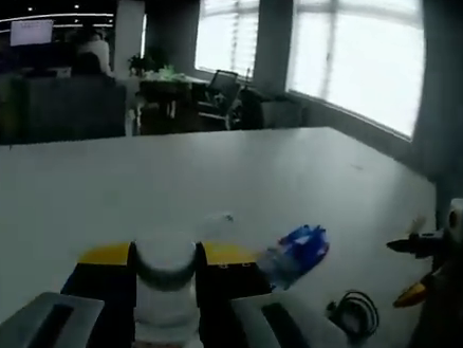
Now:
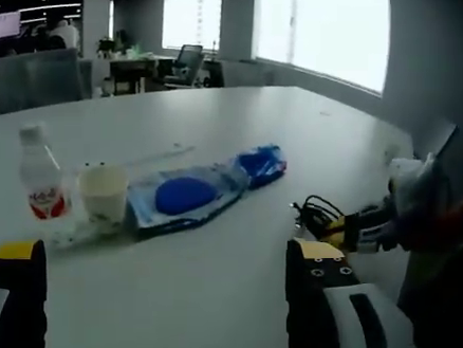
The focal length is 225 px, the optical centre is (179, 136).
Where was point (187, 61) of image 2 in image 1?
[221, 88]
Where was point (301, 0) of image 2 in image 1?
[339, 34]
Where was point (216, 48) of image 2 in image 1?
[250, 75]
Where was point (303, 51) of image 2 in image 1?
[339, 89]
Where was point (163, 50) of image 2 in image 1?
[195, 71]
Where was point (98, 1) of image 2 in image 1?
[132, 14]
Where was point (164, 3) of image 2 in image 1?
[198, 23]
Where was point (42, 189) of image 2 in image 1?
hidden
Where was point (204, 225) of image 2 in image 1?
hidden
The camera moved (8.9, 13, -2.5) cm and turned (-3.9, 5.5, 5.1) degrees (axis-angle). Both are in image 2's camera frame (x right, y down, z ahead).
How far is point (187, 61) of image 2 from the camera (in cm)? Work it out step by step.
In image 1: (221, 88)
Lens distortion: small
Without the rotation = (221, 88) rotated by (3.9, -5.5, -5.1) degrees = (194, 70)
Shift in y = 70 - 61 = 9 px, too small to triangulate
Estimated depth ≈ 277.0 cm
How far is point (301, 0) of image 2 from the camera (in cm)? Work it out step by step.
In image 1: (339, 34)
Lens distortion: too large to triangulate
Estimated depth ≈ 176.7 cm
